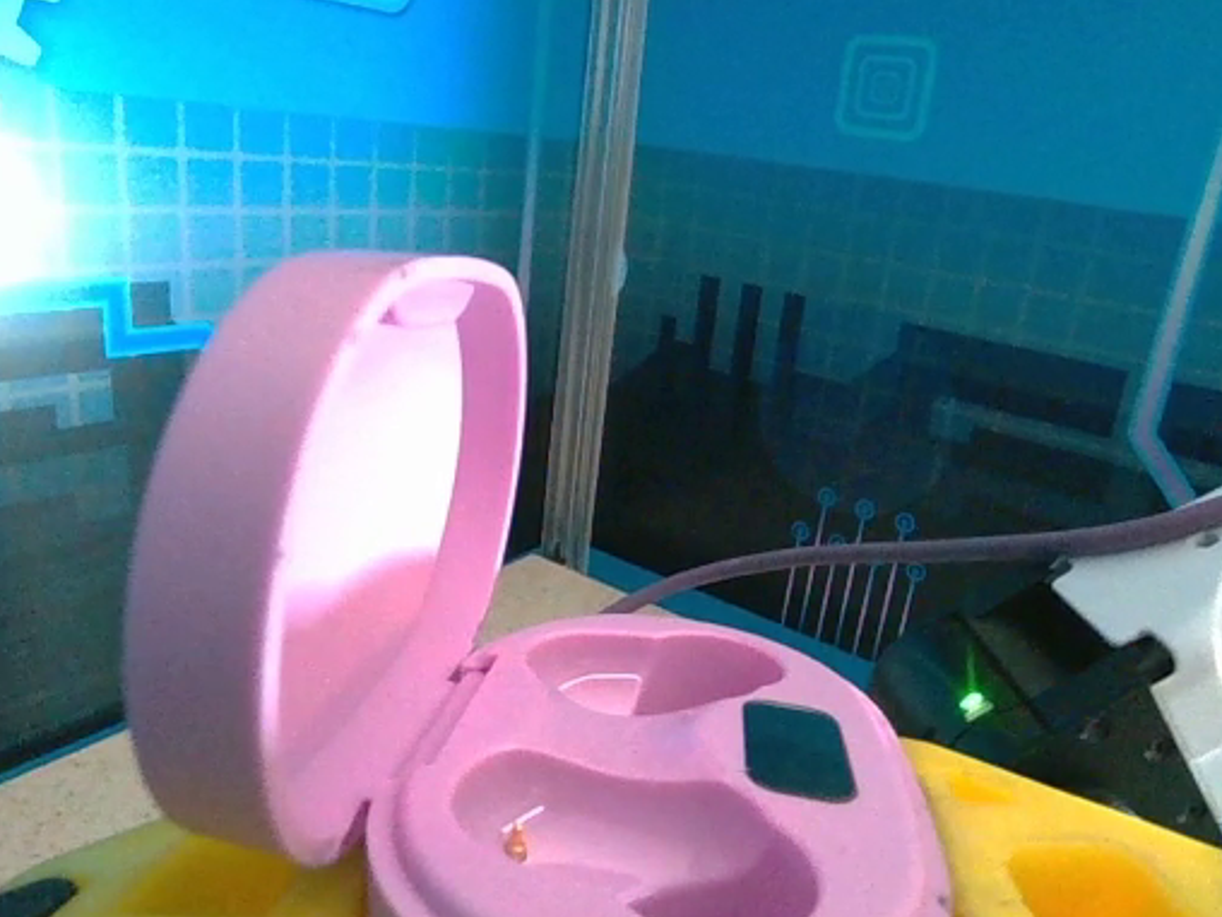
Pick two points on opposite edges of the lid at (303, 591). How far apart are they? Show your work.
True span ≈ 3.5 cm
Edge pixels: (231, 838), (402, 259)
Apparent span = √((402 − 231)² + (838 − 259)²) = 604 px
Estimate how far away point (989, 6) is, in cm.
67.7
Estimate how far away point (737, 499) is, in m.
0.888
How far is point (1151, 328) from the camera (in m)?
0.661
